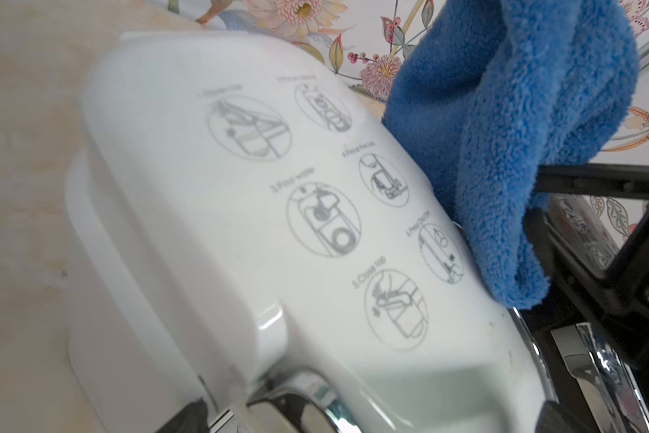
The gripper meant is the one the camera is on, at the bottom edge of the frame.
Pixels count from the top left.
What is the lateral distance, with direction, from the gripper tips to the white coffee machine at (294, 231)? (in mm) Maybe 21 millimetres to the left.
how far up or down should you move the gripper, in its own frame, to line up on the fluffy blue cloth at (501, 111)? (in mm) Shift 72 millimetres up.
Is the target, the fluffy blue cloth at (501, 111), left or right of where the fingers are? For the fluffy blue cloth at (501, 111), it's right.
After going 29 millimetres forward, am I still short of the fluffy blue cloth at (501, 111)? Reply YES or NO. YES
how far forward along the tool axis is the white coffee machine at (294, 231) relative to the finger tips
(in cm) About 1.7 centimetres along the axis.
